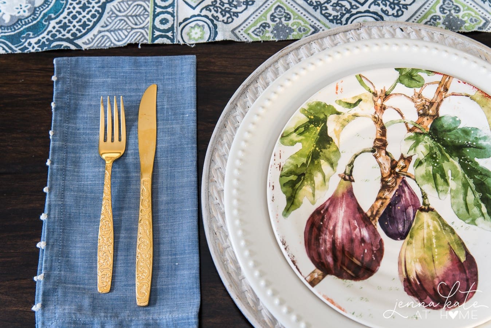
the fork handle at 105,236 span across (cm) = 1.4
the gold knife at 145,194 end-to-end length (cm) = 21.3
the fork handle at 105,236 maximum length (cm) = 12.4
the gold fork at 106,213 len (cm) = 18.8
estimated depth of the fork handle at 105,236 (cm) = 49.7
